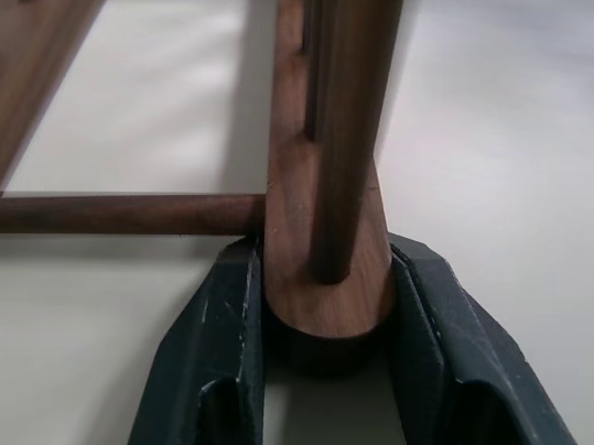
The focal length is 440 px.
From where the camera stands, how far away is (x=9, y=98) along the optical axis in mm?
123

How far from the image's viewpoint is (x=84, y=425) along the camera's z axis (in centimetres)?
8.3

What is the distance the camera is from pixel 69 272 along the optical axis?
0.103 metres

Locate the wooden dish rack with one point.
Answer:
(310, 164)

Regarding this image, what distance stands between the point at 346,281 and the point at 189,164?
69 mm

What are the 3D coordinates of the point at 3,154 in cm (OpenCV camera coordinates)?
(-8.4, -1.9, 11.9)

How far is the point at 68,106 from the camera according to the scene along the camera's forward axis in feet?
0.481

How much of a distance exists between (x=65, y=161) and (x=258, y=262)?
0.084 m

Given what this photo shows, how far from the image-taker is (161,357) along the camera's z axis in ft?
0.205

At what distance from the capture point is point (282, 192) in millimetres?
91

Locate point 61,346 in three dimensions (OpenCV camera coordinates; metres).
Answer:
(-0.051, 0.027, 0.092)

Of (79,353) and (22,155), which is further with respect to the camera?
(22,155)

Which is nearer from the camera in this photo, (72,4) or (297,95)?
(297,95)

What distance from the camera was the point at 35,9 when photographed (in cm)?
14.8

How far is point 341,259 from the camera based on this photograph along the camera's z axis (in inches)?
2.92

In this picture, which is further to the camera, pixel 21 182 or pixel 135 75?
pixel 135 75

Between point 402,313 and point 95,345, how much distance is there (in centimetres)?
6.4
